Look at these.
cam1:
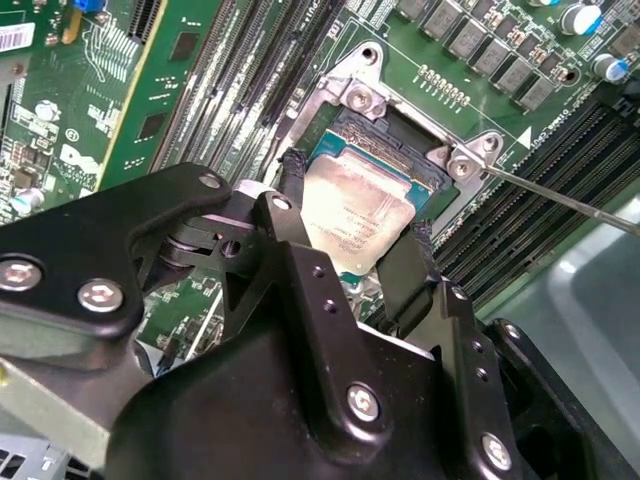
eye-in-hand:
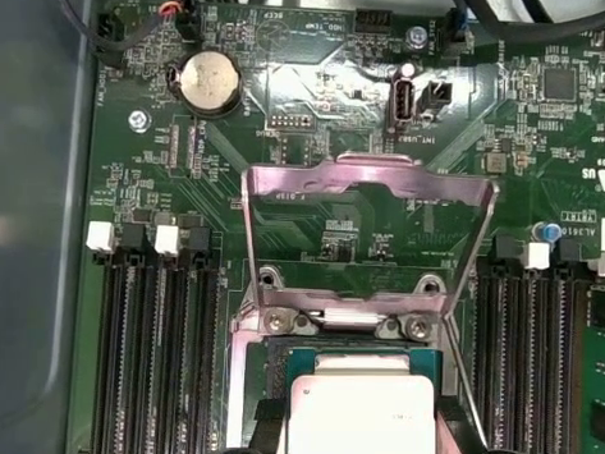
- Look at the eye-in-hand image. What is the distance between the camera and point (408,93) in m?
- 0.162 m
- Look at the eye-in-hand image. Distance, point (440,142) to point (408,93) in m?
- 0.023 m
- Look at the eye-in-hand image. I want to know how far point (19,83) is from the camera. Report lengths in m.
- 0.139 m
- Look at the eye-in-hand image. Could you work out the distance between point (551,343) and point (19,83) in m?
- 0.179 m
